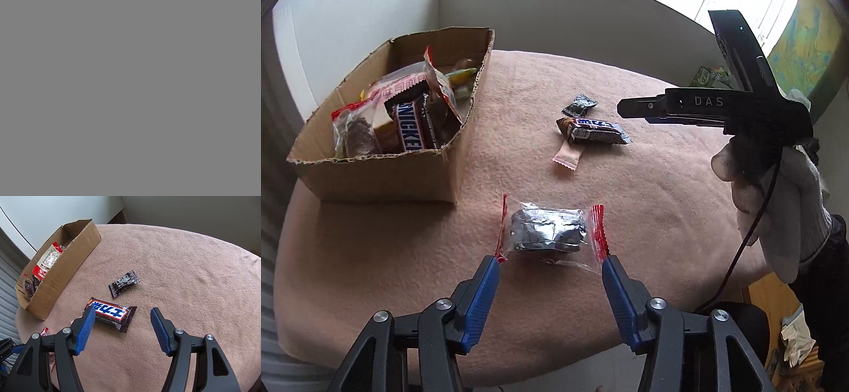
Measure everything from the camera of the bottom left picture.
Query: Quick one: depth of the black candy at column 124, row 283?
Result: Estimated at 0.18 meters.
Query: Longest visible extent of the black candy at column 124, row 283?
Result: Roughly 0.05 meters.
